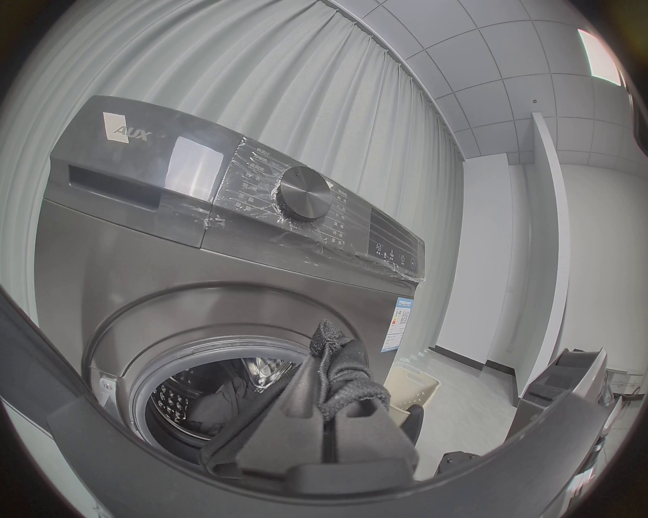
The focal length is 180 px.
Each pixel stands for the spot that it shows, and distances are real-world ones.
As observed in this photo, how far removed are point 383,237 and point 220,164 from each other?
23.2 cm

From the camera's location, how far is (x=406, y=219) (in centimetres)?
119.5

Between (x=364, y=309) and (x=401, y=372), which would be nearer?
(x=364, y=309)

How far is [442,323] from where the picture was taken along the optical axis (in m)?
1.964

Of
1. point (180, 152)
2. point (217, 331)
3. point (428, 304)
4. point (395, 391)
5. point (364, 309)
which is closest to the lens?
point (180, 152)

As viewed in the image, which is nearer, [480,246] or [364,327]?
[364,327]

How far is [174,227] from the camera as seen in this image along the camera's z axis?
0.122m

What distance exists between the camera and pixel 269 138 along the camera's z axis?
26.22 inches

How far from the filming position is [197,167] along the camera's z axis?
0.123m

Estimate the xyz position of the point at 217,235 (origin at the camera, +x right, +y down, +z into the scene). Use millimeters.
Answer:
(-96, -20, 144)

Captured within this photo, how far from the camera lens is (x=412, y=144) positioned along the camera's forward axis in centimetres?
122.5

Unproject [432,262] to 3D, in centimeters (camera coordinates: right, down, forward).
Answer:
(105.7, 4.0, 154.1)

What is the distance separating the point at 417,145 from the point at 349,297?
5.516 ft

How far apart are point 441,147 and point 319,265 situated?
2390 millimetres

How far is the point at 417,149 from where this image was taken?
4.190ft

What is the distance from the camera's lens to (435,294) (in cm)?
167.4

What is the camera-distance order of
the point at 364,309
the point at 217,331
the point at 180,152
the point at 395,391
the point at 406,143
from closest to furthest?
the point at 180,152 → the point at 217,331 → the point at 364,309 → the point at 395,391 → the point at 406,143

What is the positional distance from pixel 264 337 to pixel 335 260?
0.125 meters

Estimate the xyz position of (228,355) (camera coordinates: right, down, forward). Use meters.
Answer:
(-0.104, 0.107, 0.163)

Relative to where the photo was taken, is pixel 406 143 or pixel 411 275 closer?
pixel 411 275

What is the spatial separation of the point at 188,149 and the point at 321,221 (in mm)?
153

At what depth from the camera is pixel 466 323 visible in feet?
5.687
